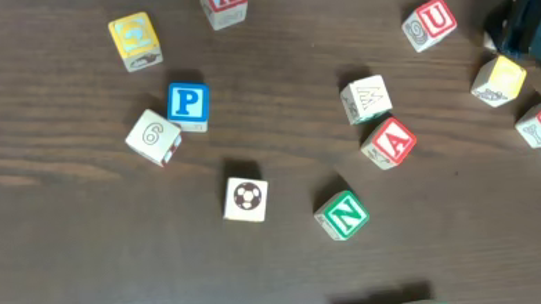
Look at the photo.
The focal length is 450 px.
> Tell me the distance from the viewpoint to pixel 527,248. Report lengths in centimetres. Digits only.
39.4
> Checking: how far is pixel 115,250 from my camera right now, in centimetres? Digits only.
34.9
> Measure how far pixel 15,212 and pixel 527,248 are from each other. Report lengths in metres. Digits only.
0.433
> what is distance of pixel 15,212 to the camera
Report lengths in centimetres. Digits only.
34.5
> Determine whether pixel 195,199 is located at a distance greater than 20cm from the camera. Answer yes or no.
yes
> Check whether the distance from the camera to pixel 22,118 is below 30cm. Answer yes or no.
no
